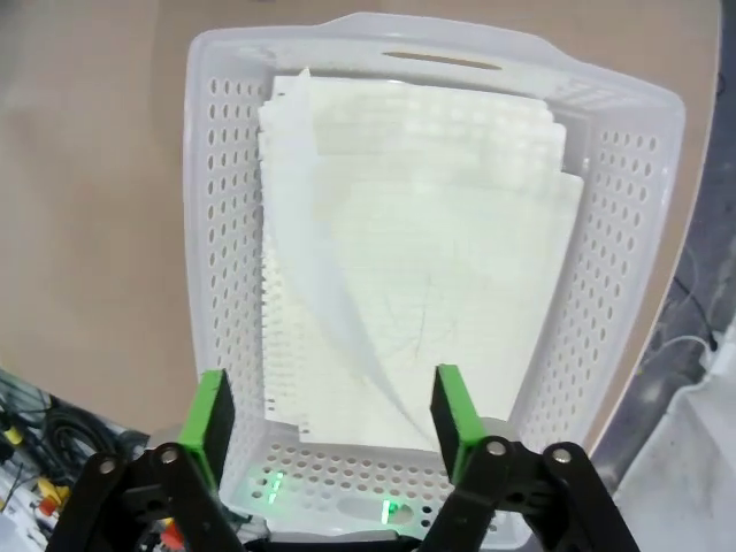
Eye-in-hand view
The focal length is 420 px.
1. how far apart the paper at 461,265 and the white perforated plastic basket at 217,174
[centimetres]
About 14.3 centimetres, straight-line.
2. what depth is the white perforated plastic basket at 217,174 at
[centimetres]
It's roughly 18.8 centimetres from the lens.
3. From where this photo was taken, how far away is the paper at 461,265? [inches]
About 9.5 inches.
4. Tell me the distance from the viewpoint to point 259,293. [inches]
The depth is 10.4 inches.
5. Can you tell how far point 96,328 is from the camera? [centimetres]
Estimated at 30.6 centimetres.
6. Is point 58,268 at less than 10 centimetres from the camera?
No
